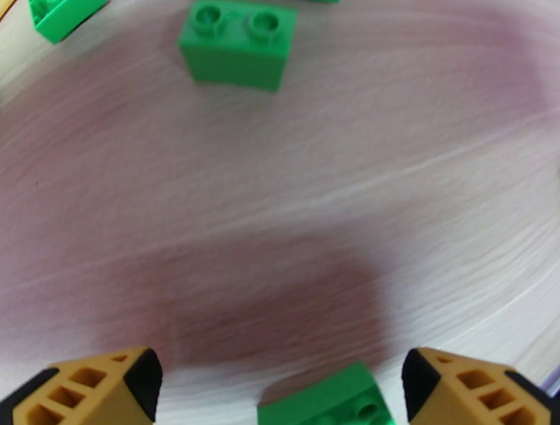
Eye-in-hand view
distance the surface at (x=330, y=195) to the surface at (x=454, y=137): 0.062 meters
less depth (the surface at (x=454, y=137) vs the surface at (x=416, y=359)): The surface at (x=416, y=359)
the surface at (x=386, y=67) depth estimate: 0.106 meters
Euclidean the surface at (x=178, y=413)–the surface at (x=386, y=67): 0.168 meters
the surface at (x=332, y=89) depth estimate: 0.104 meters
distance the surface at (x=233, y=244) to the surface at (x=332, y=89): 0.066 meters
